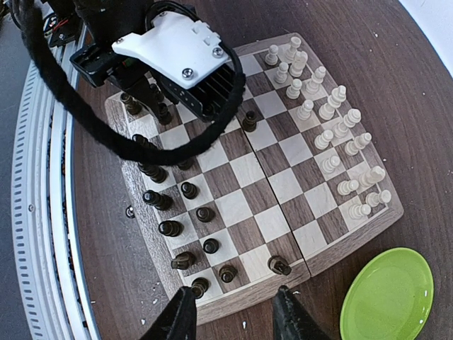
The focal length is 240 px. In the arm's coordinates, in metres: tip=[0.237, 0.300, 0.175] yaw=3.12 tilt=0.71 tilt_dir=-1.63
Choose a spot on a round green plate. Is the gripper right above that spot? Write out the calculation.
Round green plate: pixel (387, 304)
Where the gripper would land: (229, 266)
Gap right in the picture ≈ 0.199 m
Gap up in the picture ≈ -0.076 m
Picture right, in the arm's axes = (cos(yaw), sin(yaw)) = (cos(3.12), sin(3.12)) = (-1.000, 0.022)
Picture up, in the arm's axes = (-sin(yaw), cos(yaw)) = (-0.022, -1.000)
Move = gap right × picture right + gap up × picture up = 0.199 × (-1.000, 0.022) + (-0.076) × (-0.022, -1.000) = (-0.197, 0.080) m
Target = tip + move = (0.237, 0.300) + (-0.197, 0.080) = (0.040, 0.380) m
Distance to move = √((-0.197)² + 0.080²) = 0.213 m
Lined up (within 0.02 m)? 0.213 ≥ 0.02, so no
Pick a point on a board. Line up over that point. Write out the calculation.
Board: pixel (272, 200)
Where the gripper would land: (229, 266)
Gap right in the picture ≈ 0.045 m
Gap up in the picture ≈ 0.065 m
Picture right, in the arm's axes = (cos(yaw), sin(yaw)) = (cos(3.12), sin(3.12)) = (-1.000, 0.022)
Picture up, in the arm's axes = (-sin(yaw), cos(yaw)) = (-0.022, -1.000)
Move = gap right × picture right + gap up × picture up = 0.045 × (-1.000, 0.022) + 0.065 × (-0.022, -1.000) = (-0.046, -0.064) m
Target = tip + move = (0.237, 0.300) + (-0.046, -0.064) = (0.191, 0.236) m
Distance to move = √((-0.046)² + (-0.064)²) = 0.079 m
Lined up already (within 0.02 m)? 0.079 ≥ 0.02, so no
